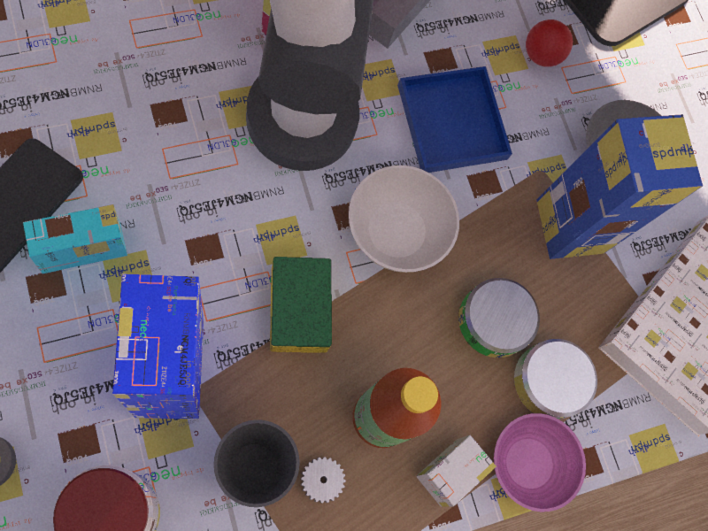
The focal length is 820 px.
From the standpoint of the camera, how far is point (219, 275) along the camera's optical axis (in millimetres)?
895

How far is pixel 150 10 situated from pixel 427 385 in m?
0.575

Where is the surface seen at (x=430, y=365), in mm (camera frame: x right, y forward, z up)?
(84, 901, -109)

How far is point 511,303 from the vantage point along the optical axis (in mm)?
899

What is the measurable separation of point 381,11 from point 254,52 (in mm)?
159

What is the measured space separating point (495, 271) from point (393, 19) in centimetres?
32.0

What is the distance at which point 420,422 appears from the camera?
733mm

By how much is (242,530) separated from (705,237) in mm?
618

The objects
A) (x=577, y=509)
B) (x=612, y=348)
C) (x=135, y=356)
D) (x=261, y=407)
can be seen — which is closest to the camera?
(x=135, y=356)

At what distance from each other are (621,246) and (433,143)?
0.841 feet

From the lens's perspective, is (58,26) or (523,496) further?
(58,26)

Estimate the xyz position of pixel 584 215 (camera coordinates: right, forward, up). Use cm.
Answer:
(24.3, 86.2, 5.3)

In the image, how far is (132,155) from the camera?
919 millimetres

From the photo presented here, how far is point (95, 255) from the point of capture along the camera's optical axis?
2.808ft

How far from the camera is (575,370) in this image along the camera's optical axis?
88.8cm

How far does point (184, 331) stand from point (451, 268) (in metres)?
0.359

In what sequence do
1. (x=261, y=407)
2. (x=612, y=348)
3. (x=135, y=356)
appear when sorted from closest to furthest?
1. (x=135, y=356)
2. (x=261, y=407)
3. (x=612, y=348)

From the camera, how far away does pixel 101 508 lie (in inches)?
27.79

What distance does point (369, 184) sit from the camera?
916mm

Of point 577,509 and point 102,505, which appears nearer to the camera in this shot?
point 102,505

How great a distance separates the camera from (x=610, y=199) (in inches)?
31.73

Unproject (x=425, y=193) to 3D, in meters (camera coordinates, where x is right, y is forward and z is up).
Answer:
(0.081, 0.936, 0.082)

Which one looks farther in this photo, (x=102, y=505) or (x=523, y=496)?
(x=523, y=496)
